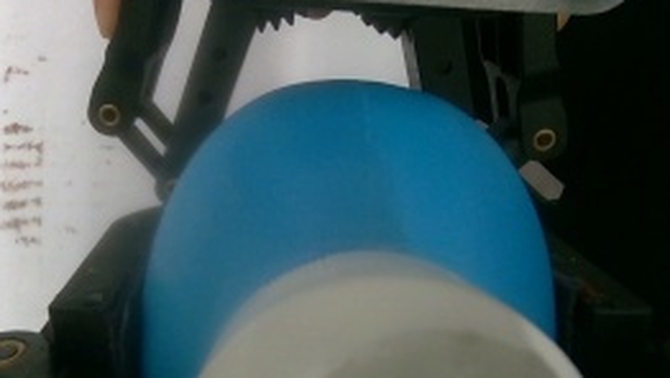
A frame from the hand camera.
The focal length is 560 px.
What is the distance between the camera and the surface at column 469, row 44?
about 154 mm
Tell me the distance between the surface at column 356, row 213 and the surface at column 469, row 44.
about 98 mm
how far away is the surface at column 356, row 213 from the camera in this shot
about 72 mm
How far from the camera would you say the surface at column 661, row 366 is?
about 75 mm
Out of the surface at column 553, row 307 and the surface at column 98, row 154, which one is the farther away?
the surface at column 98, row 154
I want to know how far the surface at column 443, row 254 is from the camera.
about 73 mm
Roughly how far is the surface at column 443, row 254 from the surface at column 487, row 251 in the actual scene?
about 8 mm
